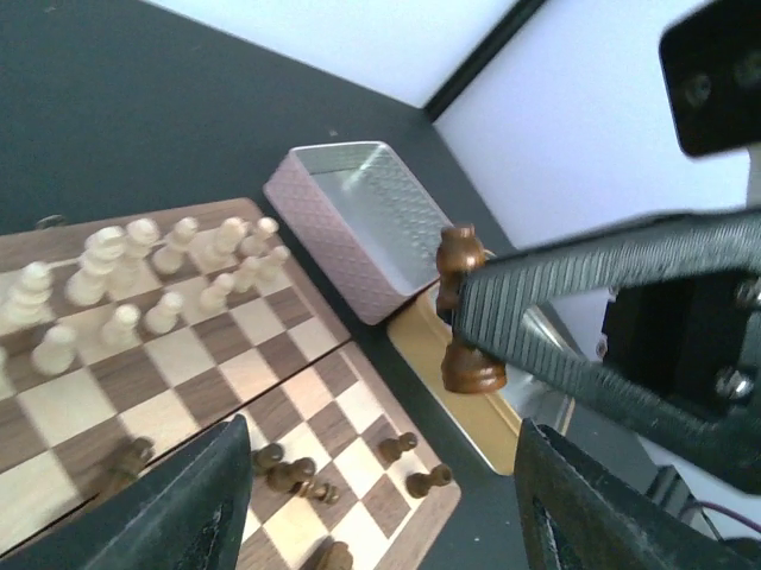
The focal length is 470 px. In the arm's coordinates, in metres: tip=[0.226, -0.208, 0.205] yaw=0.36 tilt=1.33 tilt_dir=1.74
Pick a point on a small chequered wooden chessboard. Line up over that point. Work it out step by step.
Small chequered wooden chessboard: at (274, 361)
Where the gripper would land: below the picture
Gap right in the picture ≈ 0.036 m
Gap up in the picture ≈ 0.142 m
Picture right, in the arm's axes = (cos(yaw), sin(yaw)) = (cos(0.36), sin(0.36)) = (0.936, 0.352)
Picture up, in the arm's axes = (-sin(yaw), cos(yaw)) = (-0.352, 0.936)
Move = gap right × picture right + gap up × picture up = 0.036 × (0.936, 0.352) + 0.142 × (-0.352, 0.936) = (-0.016, 0.146) m
Goal = tip + move = (0.226, -0.208) + (-0.016, 0.146) = (0.210, -0.062) m
Length of the move = √((-0.016)² + 0.146²) = 0.147 m
Lined up before moving (within 0.02 m)? 0.147 ≥ 0.02, so no
